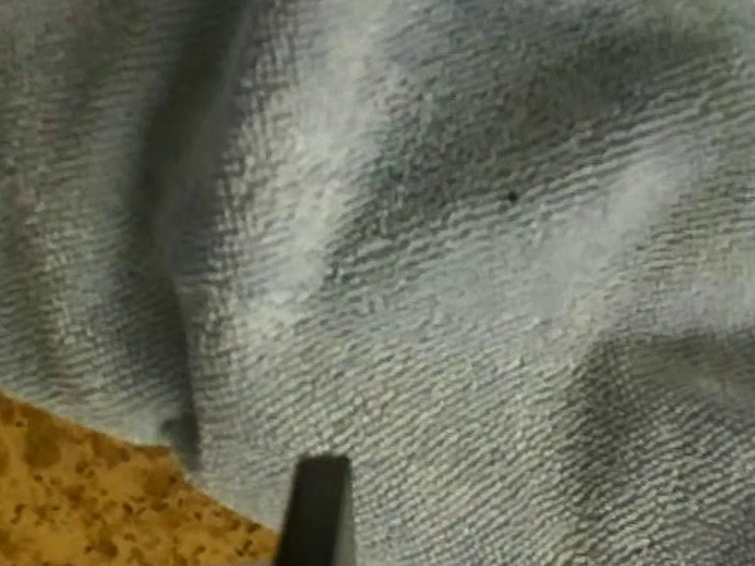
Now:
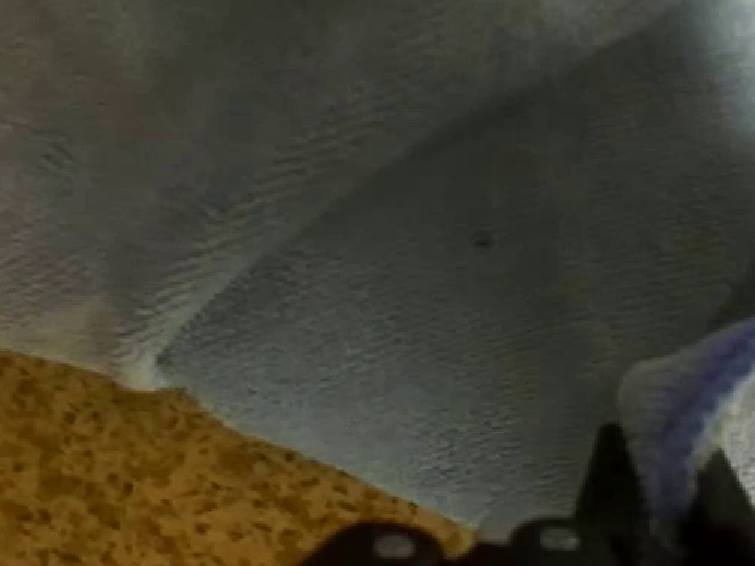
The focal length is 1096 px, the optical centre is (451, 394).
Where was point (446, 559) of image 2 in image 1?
on the gripper
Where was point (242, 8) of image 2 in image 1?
out of view
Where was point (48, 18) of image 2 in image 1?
out of view
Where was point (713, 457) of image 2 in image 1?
moved
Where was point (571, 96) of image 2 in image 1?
out of view
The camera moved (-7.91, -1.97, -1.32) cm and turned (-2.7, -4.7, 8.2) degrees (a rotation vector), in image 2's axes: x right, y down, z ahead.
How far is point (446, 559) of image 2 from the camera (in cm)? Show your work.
Match in image 1: it moves with the camera, so can't triangulate
Estimated depth ≈ 12.1 cm
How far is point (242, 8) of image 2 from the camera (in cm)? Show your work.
Match in image 1: out of view, so can't triangulate
Estimated depth ≈ 21.5 cm
